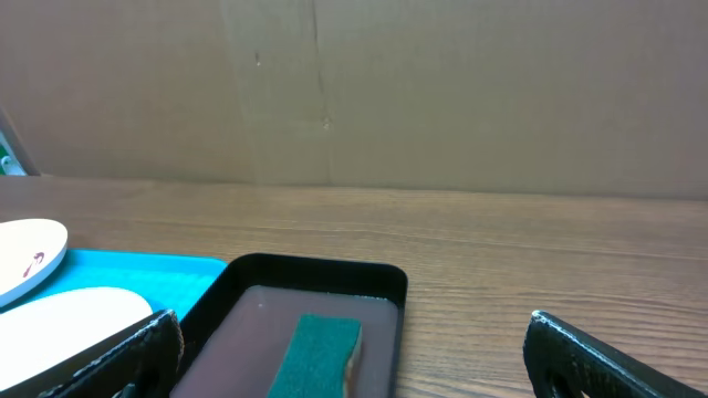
Prompt: At what distance from the camera does the point at (366, 323) appear? Give it in centimetres.
Response: 33.9 cm

Prompt: is the point at (69, 122) nearer to camera compared to the point at (501, 318)
Response: no

Prompt: Need to know the nearer one: the point at (431, 318) or the point at (449, 260).
Response: the point at (431, 318)

Prompt: Does the camera see the point at (30, 290) at a greater distance than the point at (675, 152)?
Response: no

